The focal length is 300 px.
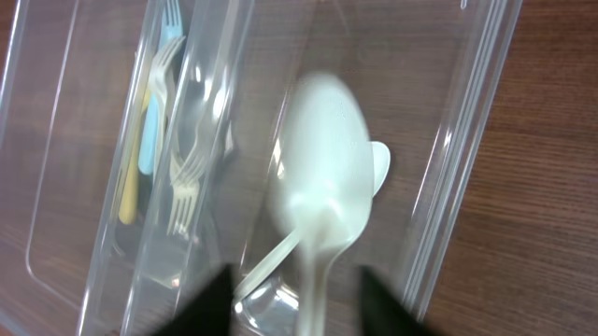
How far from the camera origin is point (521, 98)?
0.180m

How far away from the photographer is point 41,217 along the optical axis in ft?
1.111

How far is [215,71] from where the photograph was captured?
0.263 metres

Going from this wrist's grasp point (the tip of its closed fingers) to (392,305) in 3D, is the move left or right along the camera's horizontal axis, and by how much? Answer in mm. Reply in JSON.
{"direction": "right", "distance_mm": 21}

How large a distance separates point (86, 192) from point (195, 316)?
322 mm

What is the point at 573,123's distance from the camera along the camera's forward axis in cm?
17.1

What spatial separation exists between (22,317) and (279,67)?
1.312ft

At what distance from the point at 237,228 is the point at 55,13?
342mm

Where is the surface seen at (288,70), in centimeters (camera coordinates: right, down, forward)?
(-0.6, -7.6, 23.7)

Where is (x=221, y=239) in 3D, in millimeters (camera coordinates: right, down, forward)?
(-61, 60, 251)

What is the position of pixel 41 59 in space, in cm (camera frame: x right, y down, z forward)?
(-30.1, -12.7, 35.5)

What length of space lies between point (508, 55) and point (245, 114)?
18.6 cm

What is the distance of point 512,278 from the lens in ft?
0.580

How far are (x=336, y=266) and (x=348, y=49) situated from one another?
0.157m

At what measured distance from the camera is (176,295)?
0.871ft

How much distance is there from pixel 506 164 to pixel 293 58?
16.3 centimetres

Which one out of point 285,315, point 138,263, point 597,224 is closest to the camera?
point 597,224

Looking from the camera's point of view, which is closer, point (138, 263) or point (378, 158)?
point (378, 158)

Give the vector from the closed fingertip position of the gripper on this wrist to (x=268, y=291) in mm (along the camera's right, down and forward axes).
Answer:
(-21, 62, 139)

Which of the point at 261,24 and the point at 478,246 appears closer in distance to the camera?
the point at 478,246

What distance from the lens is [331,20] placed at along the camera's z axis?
0.743ft

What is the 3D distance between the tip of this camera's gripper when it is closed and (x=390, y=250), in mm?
127

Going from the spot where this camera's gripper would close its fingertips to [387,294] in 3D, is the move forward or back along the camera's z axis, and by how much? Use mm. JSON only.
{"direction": "back", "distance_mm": 23}

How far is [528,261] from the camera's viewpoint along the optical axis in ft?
0.572

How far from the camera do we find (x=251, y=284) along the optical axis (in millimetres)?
237

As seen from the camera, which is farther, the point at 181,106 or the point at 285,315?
the point at 181,106

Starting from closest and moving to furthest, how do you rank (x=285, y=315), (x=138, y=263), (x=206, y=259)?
(x=285, y=315) < (x=206, y=259) < (x=138, y=263)
